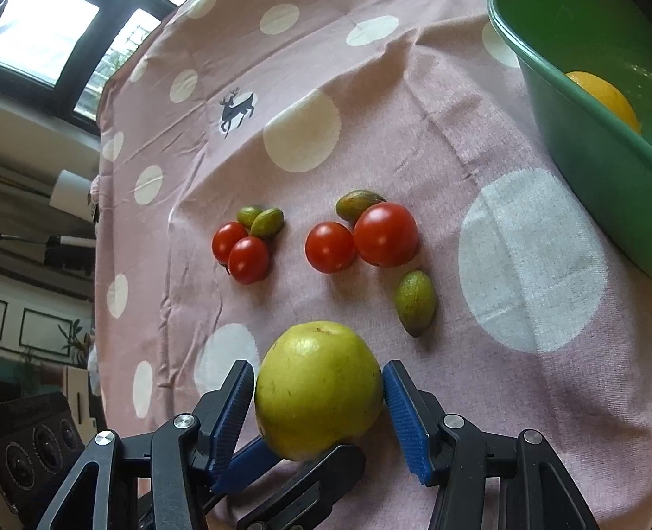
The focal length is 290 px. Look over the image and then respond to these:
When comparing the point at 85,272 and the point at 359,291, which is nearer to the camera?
the point at 359,291

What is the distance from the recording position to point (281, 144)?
0.21 m

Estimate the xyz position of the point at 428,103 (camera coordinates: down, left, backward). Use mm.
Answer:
(-93, -59, -137)

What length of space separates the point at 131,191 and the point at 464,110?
1.614 feet

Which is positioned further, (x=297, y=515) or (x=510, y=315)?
(x=510, y=315)

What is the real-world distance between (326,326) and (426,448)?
5.9 cm

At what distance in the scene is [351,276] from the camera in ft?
0.52

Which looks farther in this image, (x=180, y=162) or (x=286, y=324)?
(x=180, y=162)

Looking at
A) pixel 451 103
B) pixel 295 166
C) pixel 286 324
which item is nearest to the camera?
pixel 451 103

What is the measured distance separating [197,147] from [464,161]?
1.217 ft

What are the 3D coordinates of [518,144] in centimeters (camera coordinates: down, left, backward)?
(-5.2, -8.0, -9.2)

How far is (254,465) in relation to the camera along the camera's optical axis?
0.369 ft

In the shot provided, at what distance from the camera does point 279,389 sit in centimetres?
9.8

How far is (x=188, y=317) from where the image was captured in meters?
0.22

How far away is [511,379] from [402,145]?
0.441 feet

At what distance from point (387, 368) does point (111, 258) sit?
0.48m

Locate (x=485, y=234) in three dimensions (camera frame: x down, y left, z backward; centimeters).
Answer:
(-1.4, -6.5, -10.4)

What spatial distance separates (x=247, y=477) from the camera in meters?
0.11

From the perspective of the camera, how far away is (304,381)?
0.10m

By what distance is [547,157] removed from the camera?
0.08 m

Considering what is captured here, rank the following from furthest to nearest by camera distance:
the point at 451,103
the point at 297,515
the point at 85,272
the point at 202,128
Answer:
the point at 85,272
the point at 202,128
the point at 451,103
the point at 297,515

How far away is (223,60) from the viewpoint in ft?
1.17

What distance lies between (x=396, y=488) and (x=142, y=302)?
14.28 inches
